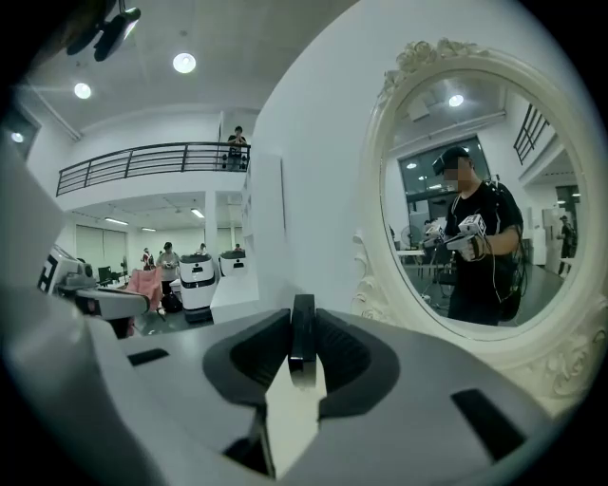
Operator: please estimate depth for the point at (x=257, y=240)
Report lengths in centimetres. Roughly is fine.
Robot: 101 centimetres.
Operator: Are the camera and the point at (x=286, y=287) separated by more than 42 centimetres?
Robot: Yes.
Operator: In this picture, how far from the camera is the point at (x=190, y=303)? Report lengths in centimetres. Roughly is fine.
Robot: 178 centimetres.
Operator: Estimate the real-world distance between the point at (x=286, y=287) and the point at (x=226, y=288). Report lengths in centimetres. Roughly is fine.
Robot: 72 centimetres.
